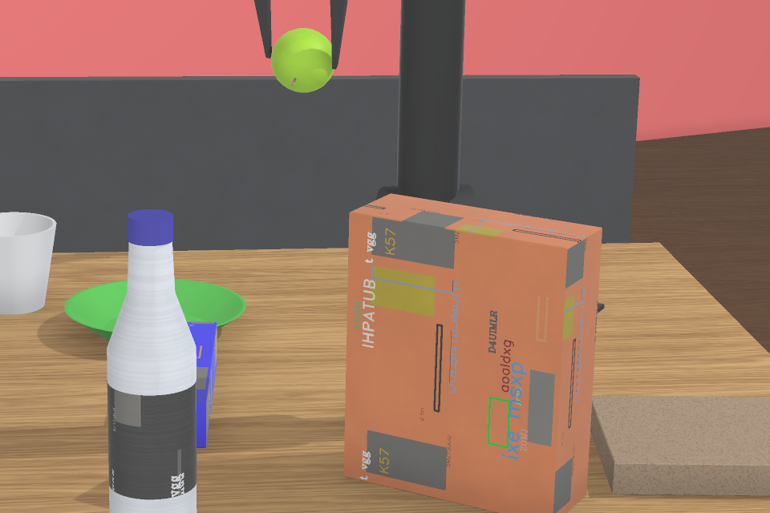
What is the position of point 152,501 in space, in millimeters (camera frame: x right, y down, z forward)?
(-157, 165, 1320)

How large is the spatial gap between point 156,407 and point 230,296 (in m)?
0.510

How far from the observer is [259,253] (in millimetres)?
2018

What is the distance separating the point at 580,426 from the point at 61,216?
0.909 metres

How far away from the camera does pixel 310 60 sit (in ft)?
6.267

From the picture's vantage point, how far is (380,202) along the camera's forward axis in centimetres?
143.4

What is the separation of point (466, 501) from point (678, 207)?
3650mm

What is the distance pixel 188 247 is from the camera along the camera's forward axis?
7.162 feet

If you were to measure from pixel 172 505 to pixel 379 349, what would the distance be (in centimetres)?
19.8

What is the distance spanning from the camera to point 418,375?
1413 millimetres

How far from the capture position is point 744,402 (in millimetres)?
1566

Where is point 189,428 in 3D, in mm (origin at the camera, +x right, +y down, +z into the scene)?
(-132, 116, 1323)

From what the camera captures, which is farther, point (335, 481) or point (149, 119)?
point (149, 119)

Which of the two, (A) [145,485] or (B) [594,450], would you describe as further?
(B) [594,450]

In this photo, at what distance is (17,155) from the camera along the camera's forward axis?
6.973ft

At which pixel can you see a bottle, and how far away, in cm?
(151, 381), 129.6 cm

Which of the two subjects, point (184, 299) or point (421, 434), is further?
point (184, 299)

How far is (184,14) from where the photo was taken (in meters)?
4.909
